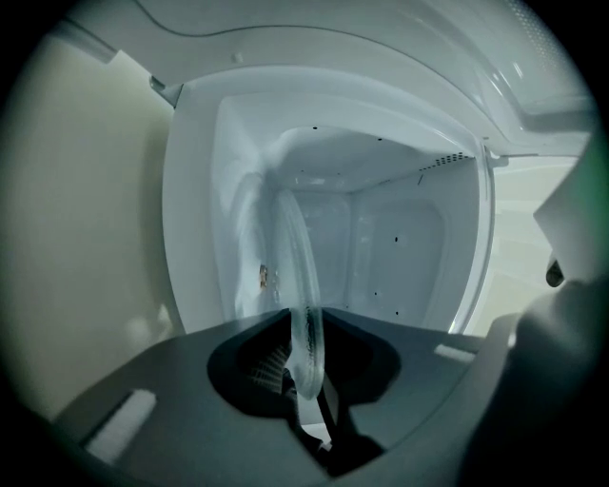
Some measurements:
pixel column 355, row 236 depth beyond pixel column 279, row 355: 21.5 cm
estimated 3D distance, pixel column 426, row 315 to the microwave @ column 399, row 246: 9.8 cm
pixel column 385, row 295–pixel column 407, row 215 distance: 13.6 cm
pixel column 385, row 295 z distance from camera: 21.3 cm
